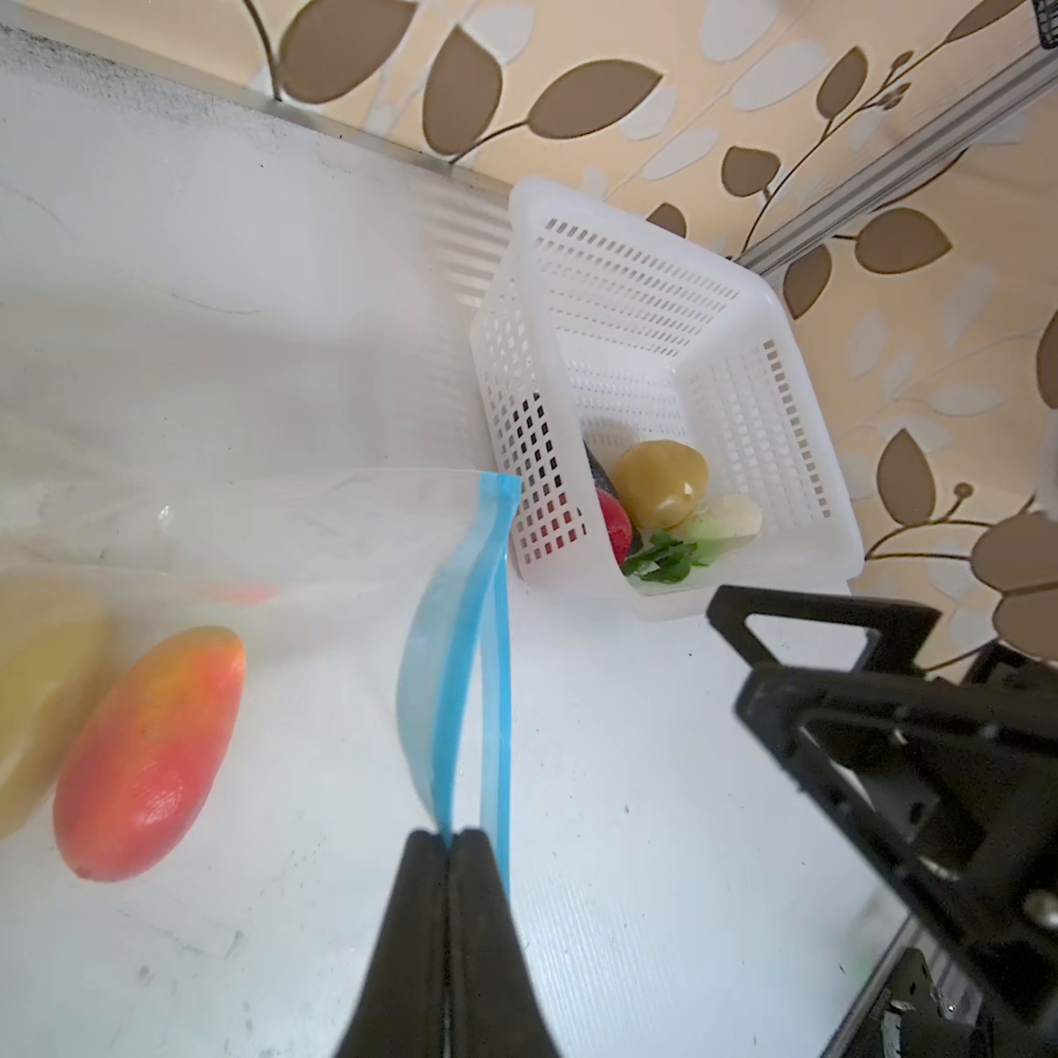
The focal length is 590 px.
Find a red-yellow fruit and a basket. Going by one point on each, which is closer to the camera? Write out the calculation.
Red-yellow fruit: pixel (147, 751), depth ≈ 19.2 cm
Basket: pixel (629, 339), depth ≈ 53.6 cm
Depths: 19.2 < 53.6
Answer: red-yellow fruit
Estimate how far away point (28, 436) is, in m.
0.26
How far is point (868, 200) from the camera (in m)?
0.71
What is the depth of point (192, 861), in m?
0.25
